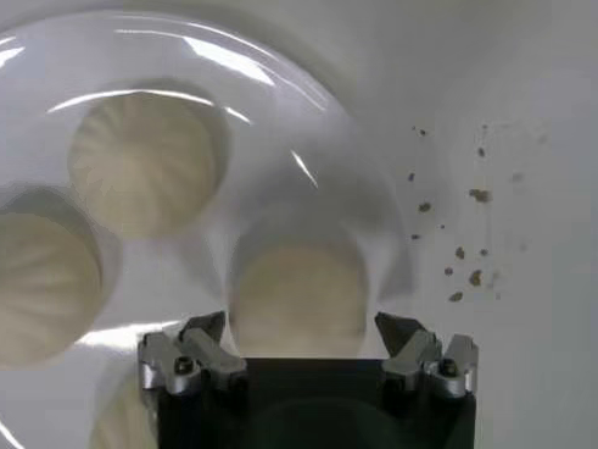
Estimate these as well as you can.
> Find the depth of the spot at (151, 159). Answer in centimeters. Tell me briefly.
I'd say 21.1 cm.
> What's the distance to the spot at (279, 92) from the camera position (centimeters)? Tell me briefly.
Its depth is about 22.9 cm.
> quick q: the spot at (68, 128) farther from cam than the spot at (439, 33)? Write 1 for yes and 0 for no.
0
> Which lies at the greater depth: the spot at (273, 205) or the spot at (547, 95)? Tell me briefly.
It's the spot at (547, 95).
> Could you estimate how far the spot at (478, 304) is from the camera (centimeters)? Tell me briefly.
About 27.2 cm.
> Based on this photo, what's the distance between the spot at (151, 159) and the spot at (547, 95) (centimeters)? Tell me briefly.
That's roughly 26.8 cm.
